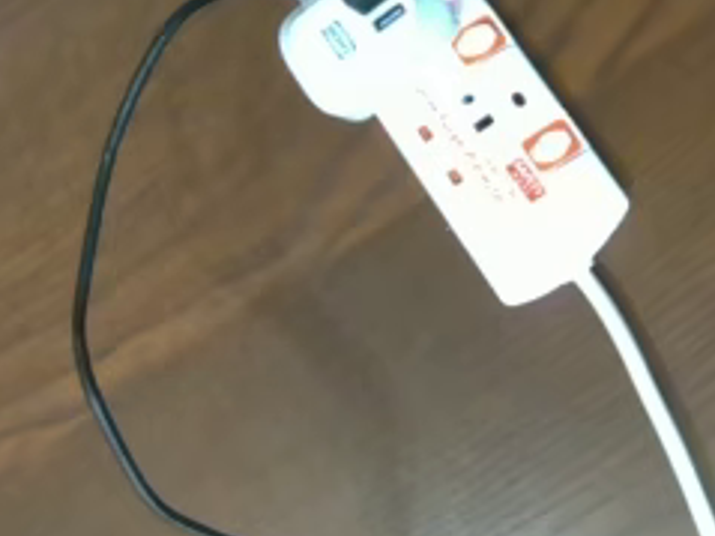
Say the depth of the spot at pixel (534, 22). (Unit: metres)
That's 0.419 metres.
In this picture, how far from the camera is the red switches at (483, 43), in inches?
Around 15.8 inches.
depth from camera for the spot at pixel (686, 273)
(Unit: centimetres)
Approximately 40.4 centimetres.
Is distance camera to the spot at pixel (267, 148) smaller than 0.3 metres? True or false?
false
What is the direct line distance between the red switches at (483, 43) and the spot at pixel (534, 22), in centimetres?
Best guess: 3.3 centimetres.
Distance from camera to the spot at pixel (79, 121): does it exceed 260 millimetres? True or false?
true
